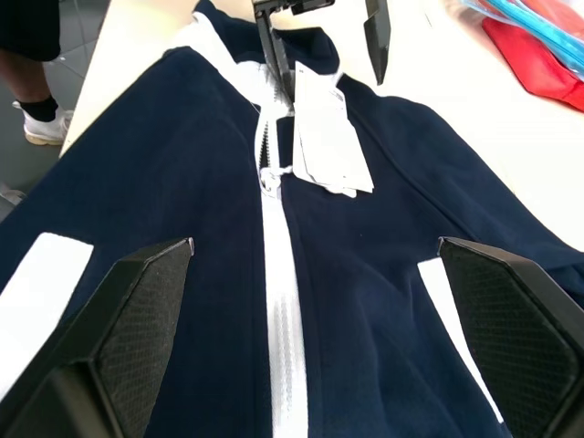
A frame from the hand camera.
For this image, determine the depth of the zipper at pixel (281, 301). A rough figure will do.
Approximately 17 centimeters.
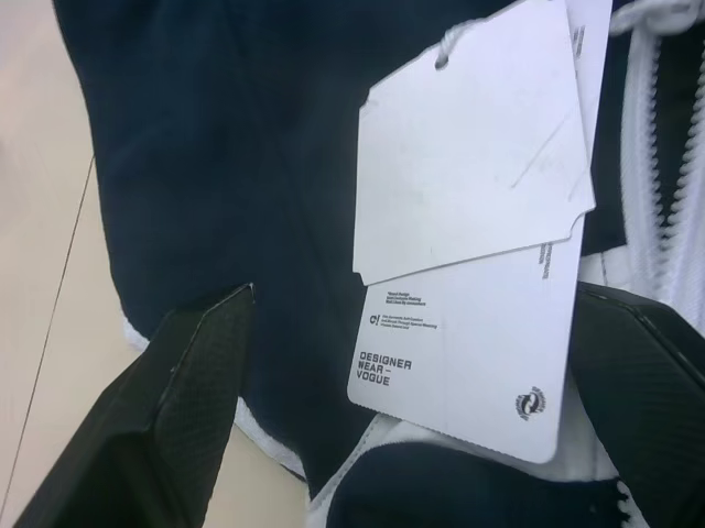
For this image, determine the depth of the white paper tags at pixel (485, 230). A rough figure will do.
Approximately 10 centimeters.
